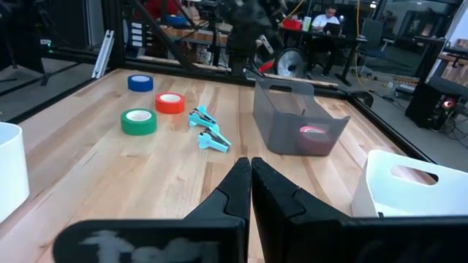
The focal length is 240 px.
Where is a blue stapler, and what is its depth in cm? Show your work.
Location: (212, 139)
Edges: (204, 148), (221, 135)
Size in the image = √((221 - 204)² + (148 - 135)²) = 21 px
True size ≈ 3.8 cm
Depth = focal length × true size / size in the image = 240 × 3.8 / 21 = 43.4 cm
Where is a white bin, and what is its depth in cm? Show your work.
Location: (13, 172)
Edges: (14, 125), (14, 210)
Size in the image = 210 - 125 = 85 px
True size ≈ 9.0 cm
Depth = focal length × true size / size in the image = 240 × 9.0 / 85 = 25.4 cm
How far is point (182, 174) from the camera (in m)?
0.34
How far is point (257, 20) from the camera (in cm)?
51.2
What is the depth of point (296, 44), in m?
3.46
